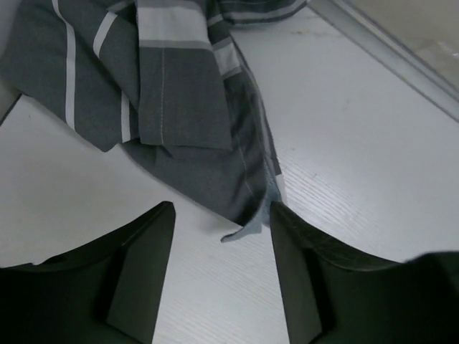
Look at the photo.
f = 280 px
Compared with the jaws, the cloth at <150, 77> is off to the left.
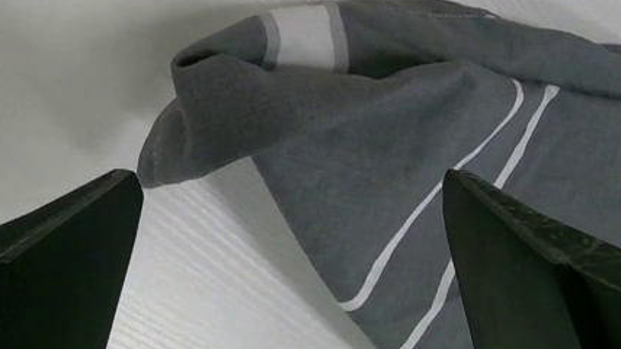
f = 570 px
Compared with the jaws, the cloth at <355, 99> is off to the right.
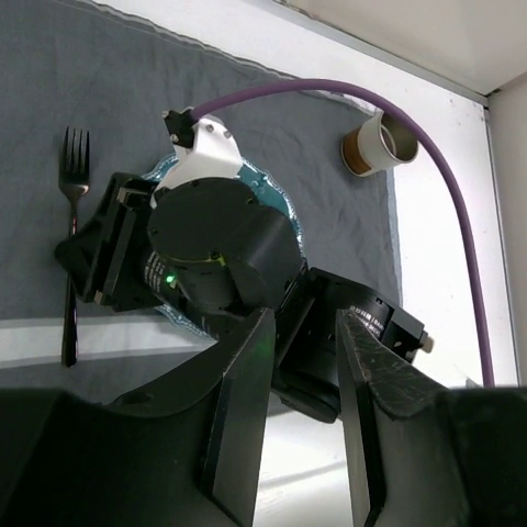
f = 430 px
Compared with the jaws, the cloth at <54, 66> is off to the left.
